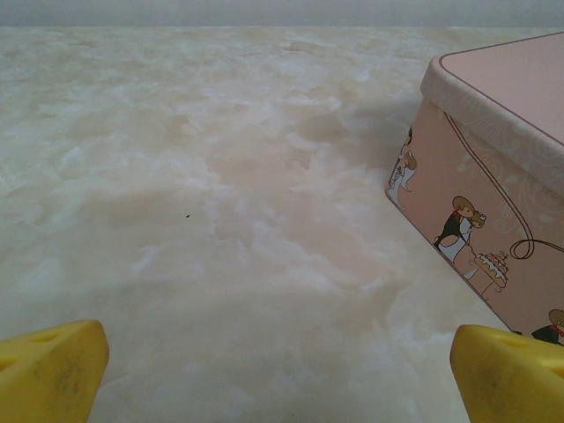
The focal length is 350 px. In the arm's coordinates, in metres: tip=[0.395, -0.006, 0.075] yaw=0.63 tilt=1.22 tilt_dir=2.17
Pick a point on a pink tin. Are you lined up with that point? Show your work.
Pink tin: pixel (477, 181)
Where the gripper would land if lowered vertically: (265, 406)
Gap right in the image ≈ 0.091 m
Gap up in the image ≈ 0.079 m
Image right, in the arm's axes = (cos(yaw), sin(yaw)) = (cos(0.63), sin(0.63)) = (0.808, 0.589)
Image up, in the arm's axes = (-sin(yaw), cos(yaw)) = (-0.589, 0.808)
Move = gap right × image right + gap up × image up = 0.091 × (0.808, 0.589) + 0.079 × (-0.589, 0.808) = (0.027, 0.117) m
Target = tip + move = (0.395, -0.006) + (0.027, 0.117) = (0.422, 0.111) m
Distance to move = √(0.027² + 0.117²) = 0.120 m
Lined up (within 0.02 m)? 0.120 ≥ 0.02, so no
